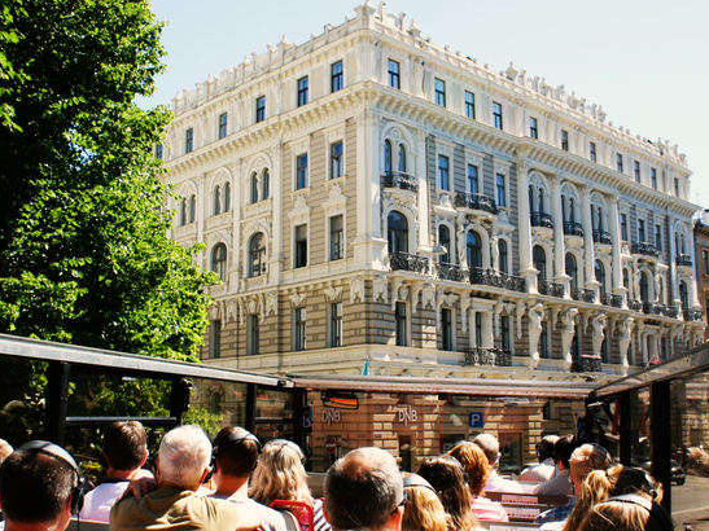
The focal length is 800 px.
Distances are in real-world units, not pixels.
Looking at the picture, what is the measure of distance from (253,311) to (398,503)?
3317 cm

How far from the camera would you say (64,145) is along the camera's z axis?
15.0 m

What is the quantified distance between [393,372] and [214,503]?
2754 cm

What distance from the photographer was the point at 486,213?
36832mm

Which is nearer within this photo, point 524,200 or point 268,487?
point 268,487

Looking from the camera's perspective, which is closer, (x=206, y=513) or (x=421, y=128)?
(x=206, y=513)

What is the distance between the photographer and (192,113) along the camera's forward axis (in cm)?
4101

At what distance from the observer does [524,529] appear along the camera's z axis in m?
5.97

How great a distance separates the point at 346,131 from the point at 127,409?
27.1 metres

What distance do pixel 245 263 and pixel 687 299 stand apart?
31150 millimetres

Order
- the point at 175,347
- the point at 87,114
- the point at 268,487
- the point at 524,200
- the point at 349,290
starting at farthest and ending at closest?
the point at 524,200 > the point at 349,290 > the point at 175,347 > the point at 87,114 > the point at 268,487

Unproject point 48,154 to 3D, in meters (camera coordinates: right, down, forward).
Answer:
(-5.52, -2.00, 14.18)

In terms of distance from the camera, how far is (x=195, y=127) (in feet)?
135

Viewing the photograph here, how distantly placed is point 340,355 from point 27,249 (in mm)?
19246

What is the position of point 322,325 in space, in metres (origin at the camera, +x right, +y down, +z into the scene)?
(-1.36, 2.52, 33.15)

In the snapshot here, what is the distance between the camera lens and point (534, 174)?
40989mm

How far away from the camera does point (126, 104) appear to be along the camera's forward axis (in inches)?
640

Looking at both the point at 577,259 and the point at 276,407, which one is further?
the point at 577,259

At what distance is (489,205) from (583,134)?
10790 mm

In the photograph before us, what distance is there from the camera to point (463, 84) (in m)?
37.4

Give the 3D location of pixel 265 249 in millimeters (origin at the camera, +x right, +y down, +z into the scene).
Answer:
(-4122, -746, 36498)

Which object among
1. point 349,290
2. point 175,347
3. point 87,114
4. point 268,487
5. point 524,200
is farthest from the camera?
point 524,200

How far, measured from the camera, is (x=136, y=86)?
646 inches
